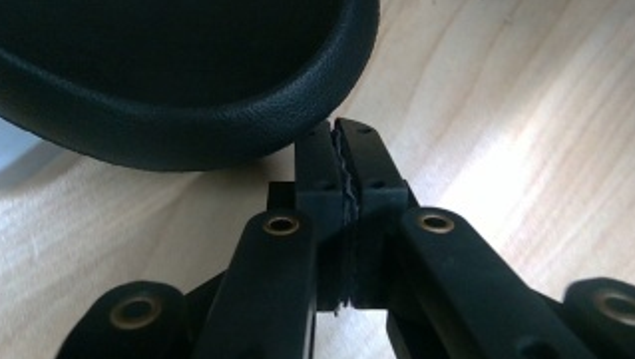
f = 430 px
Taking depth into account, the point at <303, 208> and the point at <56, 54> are 5 cm apart.
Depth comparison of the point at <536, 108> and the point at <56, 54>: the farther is the point at <536, 108>.
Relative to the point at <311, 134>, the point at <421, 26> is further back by 4 cm.
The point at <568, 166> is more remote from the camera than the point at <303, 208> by 6 cm.
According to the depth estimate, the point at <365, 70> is 13 cm from the camera.
